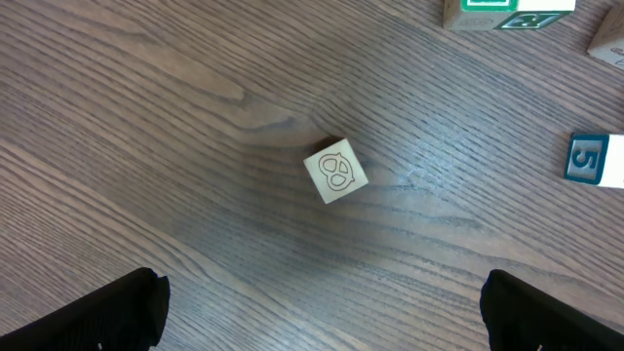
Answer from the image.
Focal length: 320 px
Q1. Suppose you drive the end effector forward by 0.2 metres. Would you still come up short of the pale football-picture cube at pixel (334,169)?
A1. no

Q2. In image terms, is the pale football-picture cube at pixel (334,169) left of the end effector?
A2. no

